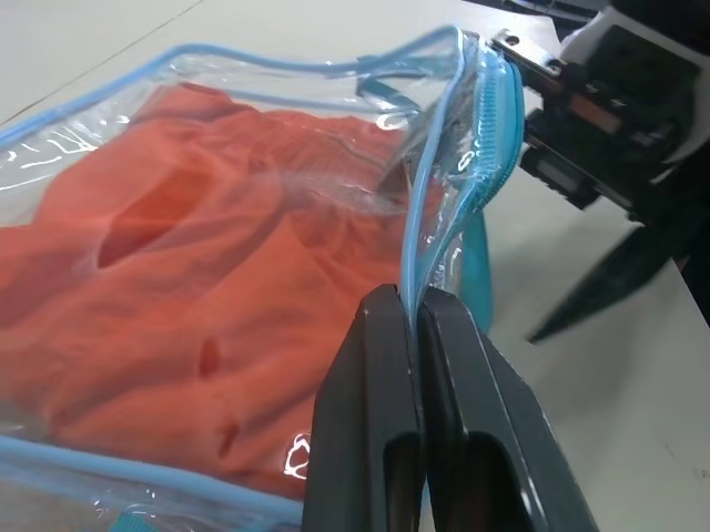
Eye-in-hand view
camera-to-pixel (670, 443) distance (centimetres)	19
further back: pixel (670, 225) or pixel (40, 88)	pixel (40, 88)
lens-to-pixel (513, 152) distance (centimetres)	11
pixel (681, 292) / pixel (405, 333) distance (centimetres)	26
